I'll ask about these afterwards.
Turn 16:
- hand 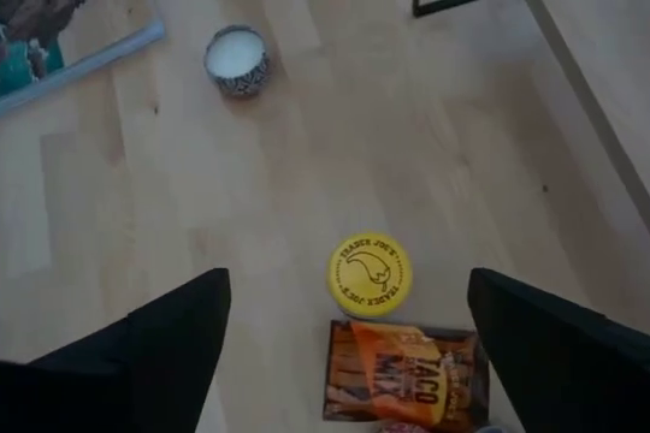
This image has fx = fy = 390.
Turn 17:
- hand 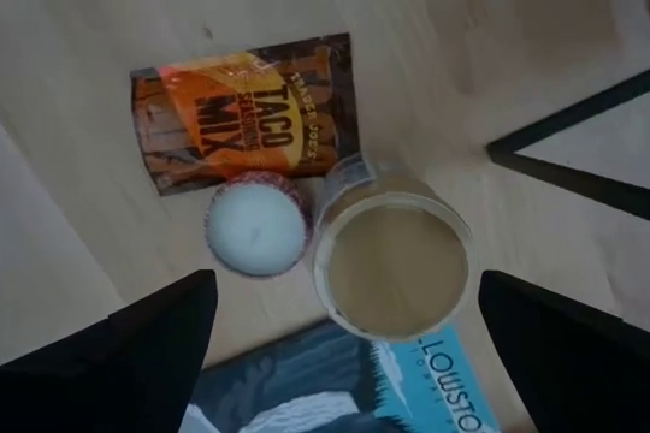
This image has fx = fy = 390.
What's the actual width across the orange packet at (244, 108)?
6.6 centimetres
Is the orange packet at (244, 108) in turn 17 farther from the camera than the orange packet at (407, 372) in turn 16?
nope
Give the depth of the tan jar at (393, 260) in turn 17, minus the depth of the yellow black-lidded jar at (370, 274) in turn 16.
-8.1 centimetres
